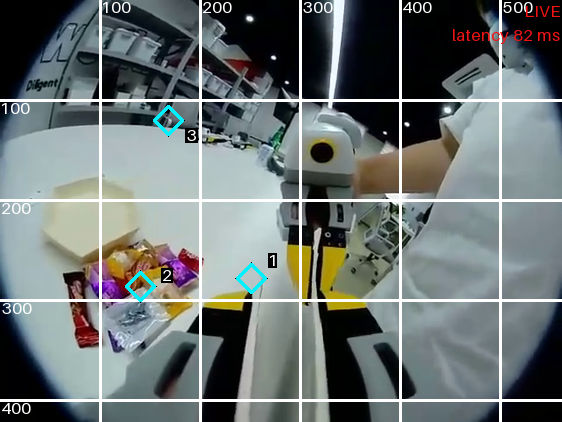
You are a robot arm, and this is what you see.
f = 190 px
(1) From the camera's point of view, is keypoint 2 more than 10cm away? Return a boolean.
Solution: True
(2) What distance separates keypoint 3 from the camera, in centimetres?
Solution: About 170cm.
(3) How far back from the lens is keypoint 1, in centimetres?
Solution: About 31cm.
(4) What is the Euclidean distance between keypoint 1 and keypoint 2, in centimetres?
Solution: About 19cm.
